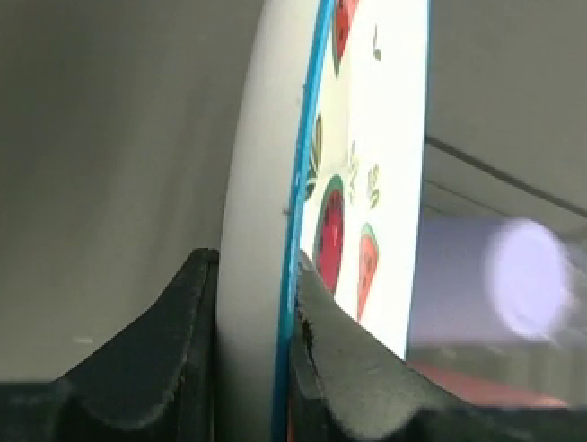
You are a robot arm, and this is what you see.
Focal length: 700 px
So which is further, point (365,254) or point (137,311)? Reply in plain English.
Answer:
Looking at point (365,254) and point (137,311), the one further back is point (137,311).
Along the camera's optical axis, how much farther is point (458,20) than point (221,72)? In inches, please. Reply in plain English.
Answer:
Along the optical axis, point (458,20) is offset behind point (221,72) by 5.1 inches.
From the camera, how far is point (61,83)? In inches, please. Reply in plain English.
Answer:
Point (61,83) appears at a camera distance of 15.6 inches.
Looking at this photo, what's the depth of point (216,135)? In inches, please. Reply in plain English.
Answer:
The distance from the camera to point (216,135) is 17.6 inches.
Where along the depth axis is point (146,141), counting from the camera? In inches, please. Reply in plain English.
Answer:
The distance between the camera and point (146,141) comes out to 16.6 inches.
